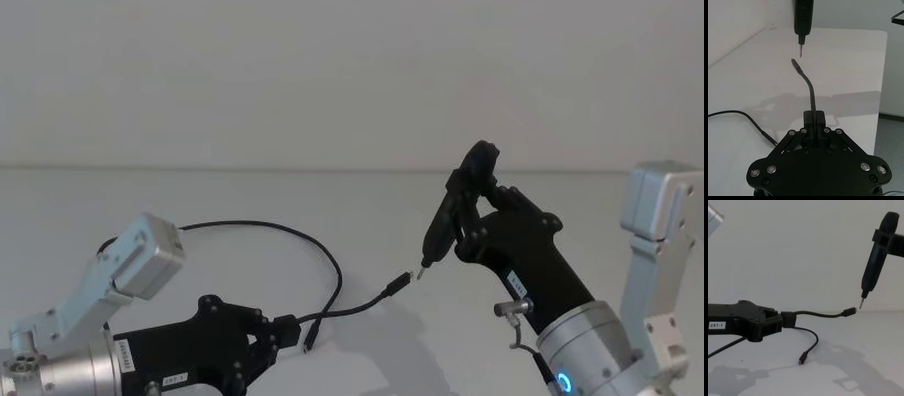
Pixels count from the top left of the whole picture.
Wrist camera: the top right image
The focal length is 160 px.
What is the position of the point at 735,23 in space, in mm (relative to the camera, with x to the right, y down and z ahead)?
(-267, -285, 609)

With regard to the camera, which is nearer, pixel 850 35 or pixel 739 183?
pixel 739 183

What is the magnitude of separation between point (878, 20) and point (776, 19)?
20.59 inches

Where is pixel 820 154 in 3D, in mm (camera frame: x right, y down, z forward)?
(10, 38, 109)

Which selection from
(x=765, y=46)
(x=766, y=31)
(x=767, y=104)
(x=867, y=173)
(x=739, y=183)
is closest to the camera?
(x=867, y=173)

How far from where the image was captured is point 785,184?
89mm

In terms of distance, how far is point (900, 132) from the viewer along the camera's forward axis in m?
1.14

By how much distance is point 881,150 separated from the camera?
41.34 inches

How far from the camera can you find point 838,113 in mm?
327

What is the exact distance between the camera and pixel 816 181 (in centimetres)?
9.1

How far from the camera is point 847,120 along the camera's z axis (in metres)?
0.31

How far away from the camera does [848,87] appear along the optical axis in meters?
0.39

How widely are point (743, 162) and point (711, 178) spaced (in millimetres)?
49

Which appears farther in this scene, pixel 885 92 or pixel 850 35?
pixel 885 92

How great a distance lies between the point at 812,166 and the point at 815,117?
65mm

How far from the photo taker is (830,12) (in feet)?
2.81

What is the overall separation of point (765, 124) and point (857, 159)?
248 millimetres
